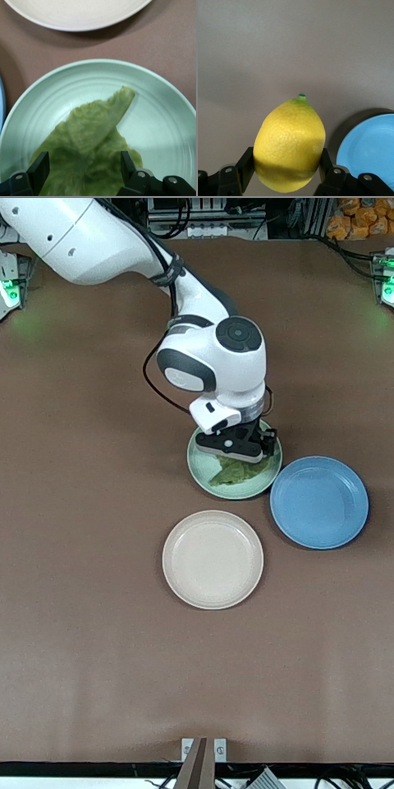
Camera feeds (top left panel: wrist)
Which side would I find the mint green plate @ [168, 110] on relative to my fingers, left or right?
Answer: Right
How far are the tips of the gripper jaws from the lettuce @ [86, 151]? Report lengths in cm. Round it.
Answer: About 2 cm
